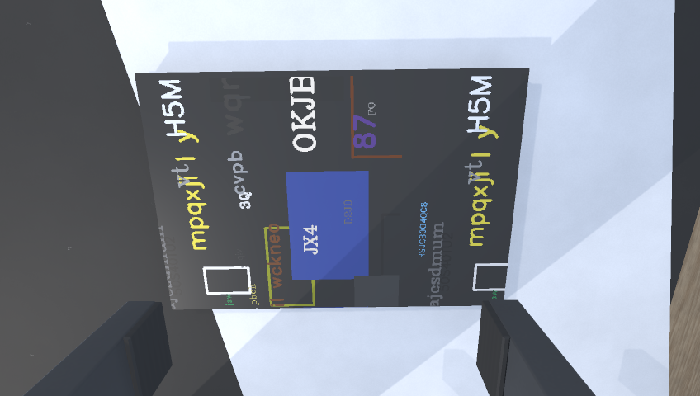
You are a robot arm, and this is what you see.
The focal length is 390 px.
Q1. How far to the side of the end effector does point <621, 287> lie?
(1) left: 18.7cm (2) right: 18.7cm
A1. (2) right: 18.7cm

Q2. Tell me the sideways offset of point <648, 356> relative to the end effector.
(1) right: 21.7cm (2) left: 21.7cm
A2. (1) right: 21.7cm

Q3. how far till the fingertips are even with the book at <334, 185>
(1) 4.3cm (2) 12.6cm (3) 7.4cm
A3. (2) 12.6cm

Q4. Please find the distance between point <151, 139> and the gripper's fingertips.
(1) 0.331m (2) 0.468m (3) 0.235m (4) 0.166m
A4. (4) 0.166m

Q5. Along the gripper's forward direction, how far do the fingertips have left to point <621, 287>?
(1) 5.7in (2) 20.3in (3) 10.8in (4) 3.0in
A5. (1) 5.7in

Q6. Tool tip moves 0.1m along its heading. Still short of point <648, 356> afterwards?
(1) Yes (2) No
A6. (1) Yes

